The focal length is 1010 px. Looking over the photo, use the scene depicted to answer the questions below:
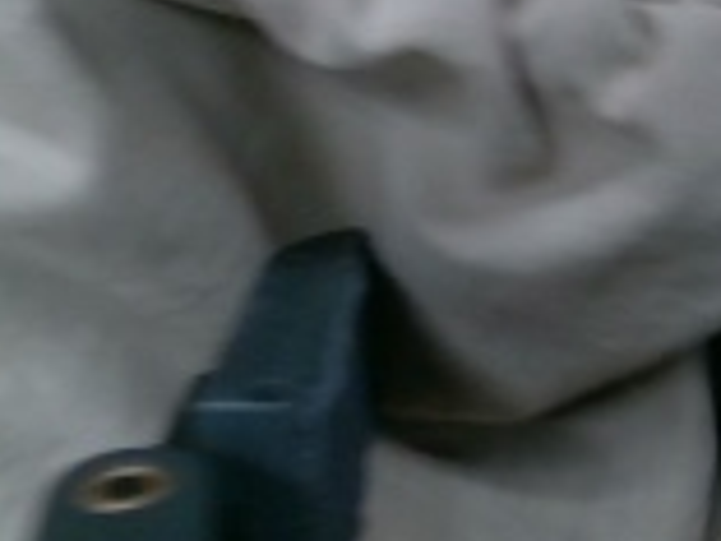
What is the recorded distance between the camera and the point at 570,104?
0.257ft

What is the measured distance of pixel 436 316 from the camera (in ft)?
0.29

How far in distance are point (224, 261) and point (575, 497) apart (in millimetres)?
39

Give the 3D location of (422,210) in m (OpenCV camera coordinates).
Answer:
(0.005, -0.005, 0.084)

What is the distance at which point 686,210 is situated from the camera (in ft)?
0.25

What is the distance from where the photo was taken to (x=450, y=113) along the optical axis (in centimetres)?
8.2

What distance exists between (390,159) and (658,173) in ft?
0.07

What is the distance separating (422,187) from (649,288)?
2.1 cm

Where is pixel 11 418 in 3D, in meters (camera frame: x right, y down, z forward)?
(-0.032, 0.014, 0.097)

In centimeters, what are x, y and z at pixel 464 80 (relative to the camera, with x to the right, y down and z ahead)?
(0.8, -1.5, 8.0)

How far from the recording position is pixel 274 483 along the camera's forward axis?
7.1 centimetres

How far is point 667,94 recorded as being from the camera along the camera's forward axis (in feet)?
0.25

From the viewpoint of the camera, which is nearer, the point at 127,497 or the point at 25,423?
the point at 127,497

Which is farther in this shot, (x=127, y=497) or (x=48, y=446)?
(x=48, y=446)

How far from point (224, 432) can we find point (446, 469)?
1.05 inches

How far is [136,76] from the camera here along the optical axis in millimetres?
98

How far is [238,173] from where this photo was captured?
0.10 metres

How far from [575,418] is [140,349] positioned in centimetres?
4.2

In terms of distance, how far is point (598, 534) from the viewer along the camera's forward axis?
8.7 centimetres
